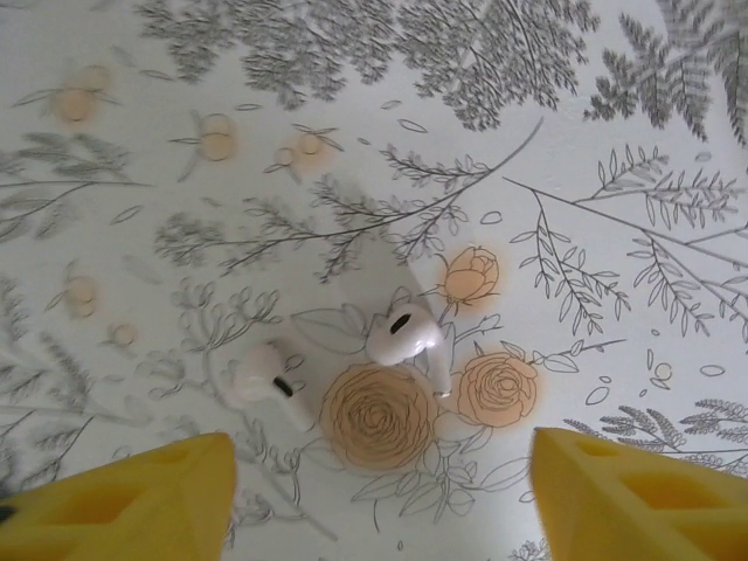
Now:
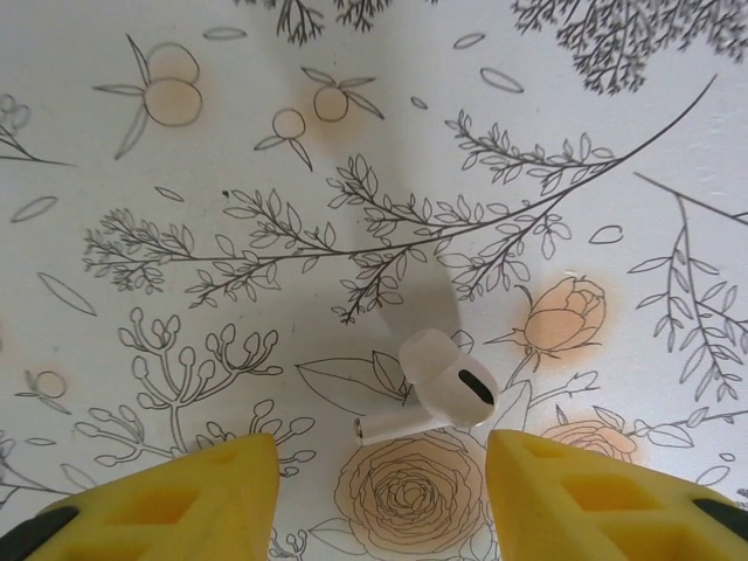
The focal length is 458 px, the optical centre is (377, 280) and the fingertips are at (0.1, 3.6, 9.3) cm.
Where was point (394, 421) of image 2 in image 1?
[360, 356]
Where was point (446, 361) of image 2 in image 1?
[393, 309]
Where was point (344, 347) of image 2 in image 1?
[323, 301]
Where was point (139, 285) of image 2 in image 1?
[189, 262]
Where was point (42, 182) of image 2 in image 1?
[133, 198]
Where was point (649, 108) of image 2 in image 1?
[505, 138]
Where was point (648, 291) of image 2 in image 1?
[525, 255]
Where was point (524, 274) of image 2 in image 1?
[440, 246]
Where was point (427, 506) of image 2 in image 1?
[388, 426]
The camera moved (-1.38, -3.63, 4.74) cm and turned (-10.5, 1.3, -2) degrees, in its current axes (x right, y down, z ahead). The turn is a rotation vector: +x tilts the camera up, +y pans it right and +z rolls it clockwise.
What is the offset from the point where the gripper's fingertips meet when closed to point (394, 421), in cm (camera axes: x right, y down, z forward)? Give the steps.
Match in image 1: (360, 356)
Lens distortion: small
Without the rotation = (360, 356) rotated by (10.5, -1.3, 2) degrees = (349, 271)
Parallax in y = 271 - 421 = -150 px
Pixels from centre = 271 - 280 = -9 px
Depth = (focal length * move down - pixels from centre * move ahead) / parallax = (458 * (-3.63) - (-9) * 4.74) / (-150) = (-1662.54 - (-42.66)) / (-150) = -1619.88 / (-150) = 10.8 cm
Right of the camera = (x - centre x) * depth / focal length = (394 - 377) * 10.8 / 458 = 0.4 cm
Down from the camera = (y - centre y) * depth / focal length = (421 - 280) * 10.8 / 458 = 3.3 cm
From the fingertips = (right, down, depth) - fingertips = (0.4, 3.3, 10.8) - (0.1, 3.6, 9.3) = (0.3, -0.3, 1.5) cm
Between the fingers? maybe
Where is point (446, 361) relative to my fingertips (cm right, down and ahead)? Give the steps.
Match in image 1: (393, 309)
Lens distortion: small
Without the rotation = (393, 309) rotated by (10.5, -1.3, 2) degrees = (383, 225)
Parallax in y = 225 - 361 = -136 px
Pixels from centre = 225 - 280 = -55 px
Depth = (focal length * move down - pixels from centre * move ahead) / parallax = (458 * (-3.63) - (-55) * 4.74) / (-136) = (-1662.54 - (-260.7)) / (-136) = -1401.84 / (-136) = 10.3 cm
Right of the camera = (x - centre x) * depth / focal length = (446 - 377) * 10.3 / 458 = 1.6 cm
Down from the camera = (y - centre y) * depth / focal length = (361 - 280) * 10.3 / 458 = 1.8 cm
From the fingertips = (right, down, depth) - fingertips = (1.6, 1.8, 10.3) - (0.1, 3.6, 9.3) = (1.5, -1.8, 1.0) cm
Between the fingers? no
